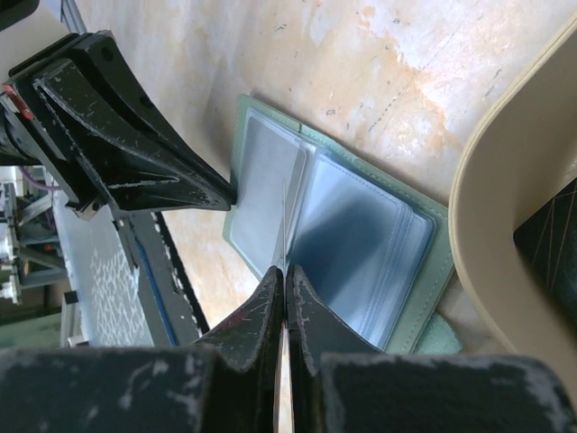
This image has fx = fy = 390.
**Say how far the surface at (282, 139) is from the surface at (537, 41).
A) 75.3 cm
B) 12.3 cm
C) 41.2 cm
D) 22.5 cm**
B) 12.3 cm

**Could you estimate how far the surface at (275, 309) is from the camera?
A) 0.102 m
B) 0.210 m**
A) 0.102 m

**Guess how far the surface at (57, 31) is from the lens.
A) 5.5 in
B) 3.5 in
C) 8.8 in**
C) 8.8 in

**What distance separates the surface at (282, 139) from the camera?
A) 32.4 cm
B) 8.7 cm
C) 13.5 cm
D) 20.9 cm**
D) 20.9 cm

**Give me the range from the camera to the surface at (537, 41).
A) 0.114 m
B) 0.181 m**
A) 0.114 m

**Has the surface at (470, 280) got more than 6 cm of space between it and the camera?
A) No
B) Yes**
B) Yes

